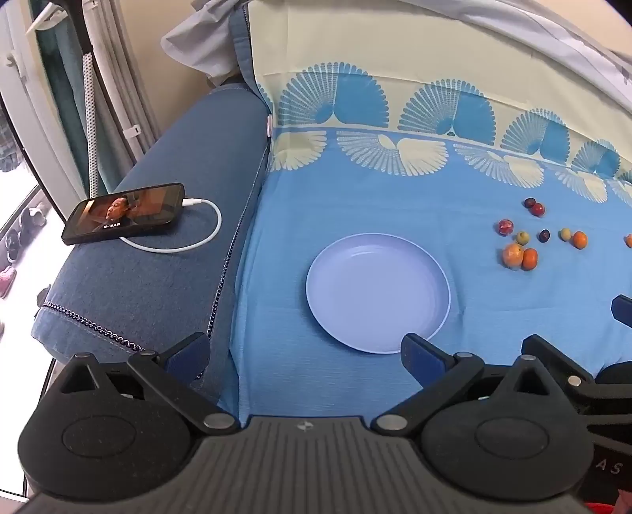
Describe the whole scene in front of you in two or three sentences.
A round lilac plate lies empty on a blue and cream cloth with a shell-like pattern, with a group of small red, orange, dark and greenish round items to its right. To the left, a phone with a white cable plugged in rests on a dark blue padded armrest. Black gripper parts fill the bottom of the view, and some shoes can be seen at the far left.
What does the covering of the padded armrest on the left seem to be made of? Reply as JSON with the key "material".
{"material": "fabric"}
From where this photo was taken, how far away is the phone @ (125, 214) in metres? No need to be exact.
0.29
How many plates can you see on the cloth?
Just one
